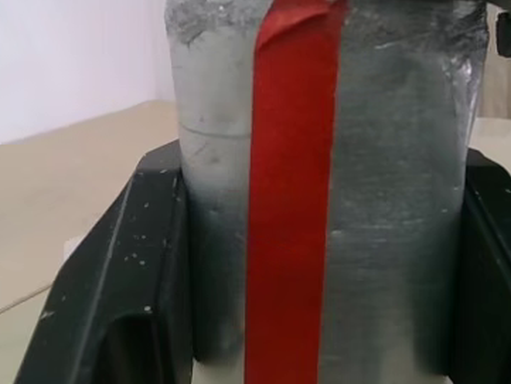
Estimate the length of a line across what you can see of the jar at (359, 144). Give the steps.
Physical size ≈ 3.6 cm
Edges: (182, 156), (468, 137)
Size in pixels = sqrt((468 - 182)^2 + (156 - 137)^2) = 287 px
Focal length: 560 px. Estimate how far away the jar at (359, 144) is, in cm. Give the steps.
Distance from the camera = focal length * physical size / size in pixels = 560 * 3.6 / 287 = 7.0 cm
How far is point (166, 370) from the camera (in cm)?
6.2
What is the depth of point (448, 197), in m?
0.068
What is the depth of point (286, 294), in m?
0.066
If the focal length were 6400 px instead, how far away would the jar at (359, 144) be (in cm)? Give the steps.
Distance from the camera = focal length * physical size / size in pixels = 6400 * 3.6 / 287 = 80.3 cm
